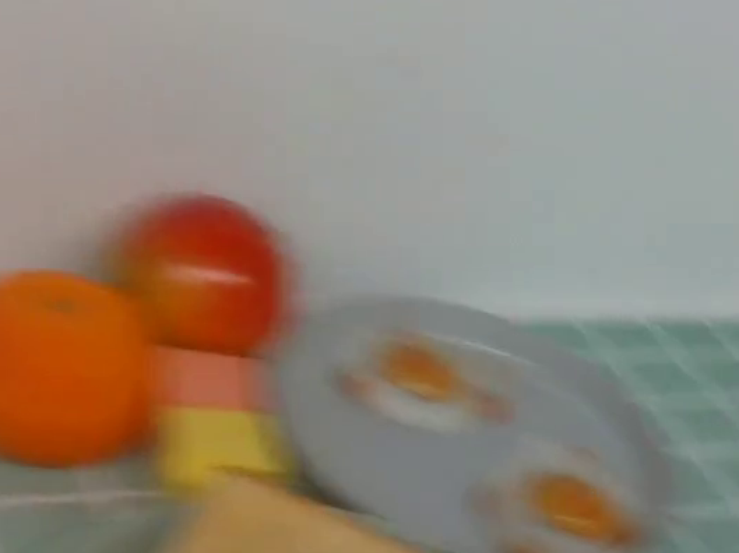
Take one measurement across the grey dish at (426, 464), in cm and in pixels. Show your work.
Real size ≈ 18.1 cm
Edges: (277, 356), (664, 516)
Apparent size = √((664 - 277)² + (516 - 356)²) = 419 px
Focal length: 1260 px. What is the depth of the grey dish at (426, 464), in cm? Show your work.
Depth = focal length · real size / apparent size = 1260 · 18.1 / 419 = 54.4 cm
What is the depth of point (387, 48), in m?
0.549
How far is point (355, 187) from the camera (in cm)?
58.1
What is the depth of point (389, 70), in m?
0.555
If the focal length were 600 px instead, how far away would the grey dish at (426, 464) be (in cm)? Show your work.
Depth = focal length · real size / apparent size = 600 · 18.1 / 419 = 25.9 cm
